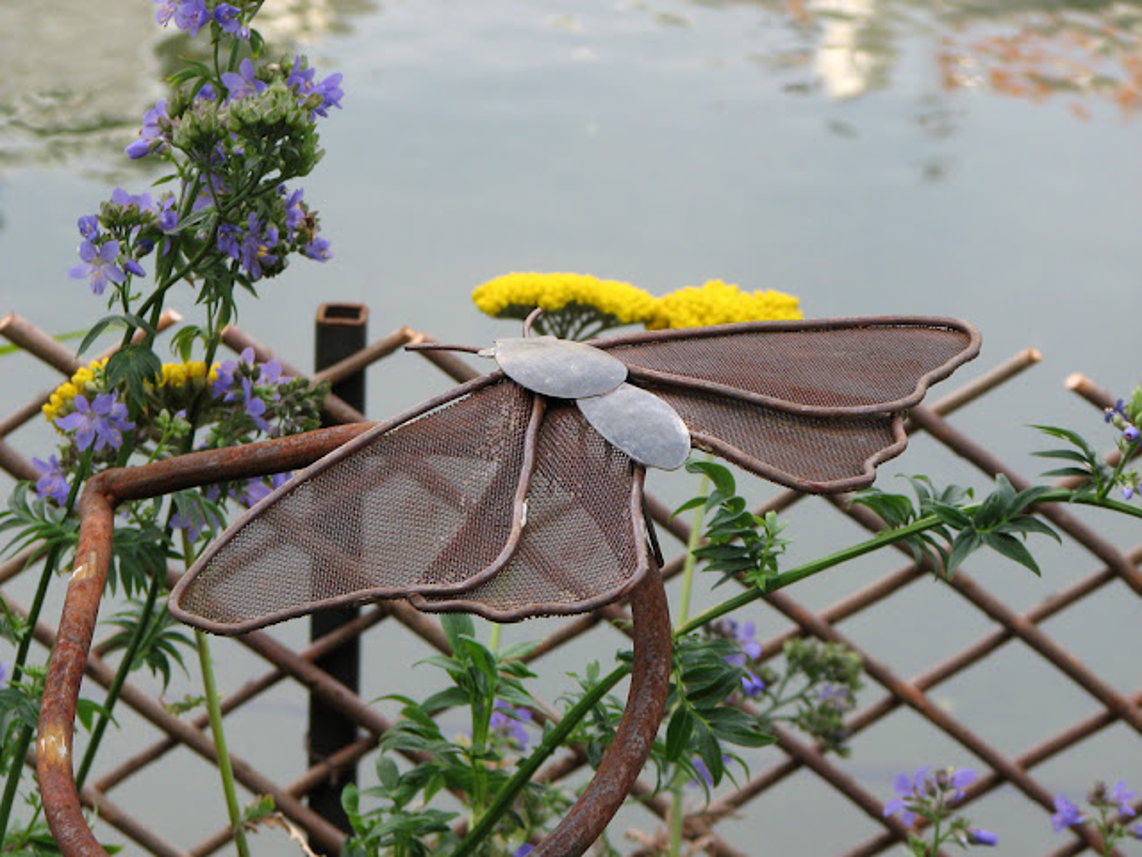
Distance, the yellow flower cluster at [632, 302] to the butterfly wing at [800, 388]? Roughly is fine.
=> Roughly 34 cm.
How far is the mesh wing panel at [812, 363] from where the picture was taken? Roughly is fine.
=> Roughly 82 cm.
Camera-to-spot at [828, 722] range? Roughly is fine.
=> Roughly 135 cm.
